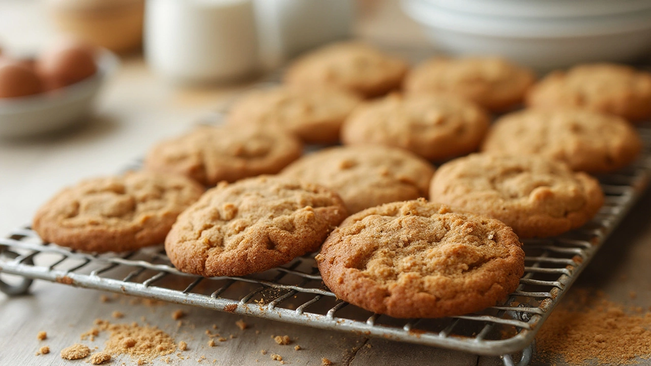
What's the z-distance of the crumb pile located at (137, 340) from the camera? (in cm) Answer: It's roughly 43.8 centimeters from the lens.
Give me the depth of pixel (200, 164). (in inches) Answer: Close to 20.8 inches.
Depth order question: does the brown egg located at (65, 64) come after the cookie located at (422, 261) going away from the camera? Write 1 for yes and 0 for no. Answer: 1
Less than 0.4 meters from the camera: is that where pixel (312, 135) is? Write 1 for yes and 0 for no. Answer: 0
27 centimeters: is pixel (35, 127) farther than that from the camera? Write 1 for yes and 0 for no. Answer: 1
